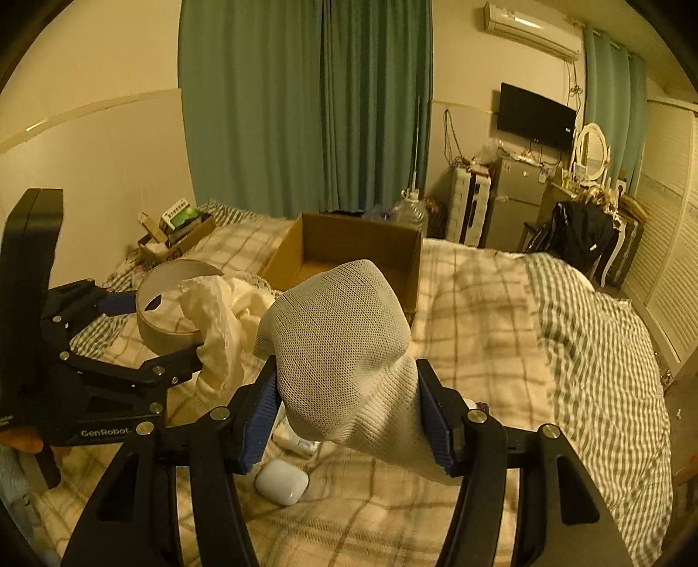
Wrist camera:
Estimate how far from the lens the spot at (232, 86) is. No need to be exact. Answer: ~899 mm
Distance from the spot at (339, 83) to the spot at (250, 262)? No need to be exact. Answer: ~2183 mm
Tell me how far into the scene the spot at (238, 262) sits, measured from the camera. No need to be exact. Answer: ~461 mm
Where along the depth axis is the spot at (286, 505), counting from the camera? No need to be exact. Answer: ~200 mm
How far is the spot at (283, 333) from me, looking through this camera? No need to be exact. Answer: ~104 mm
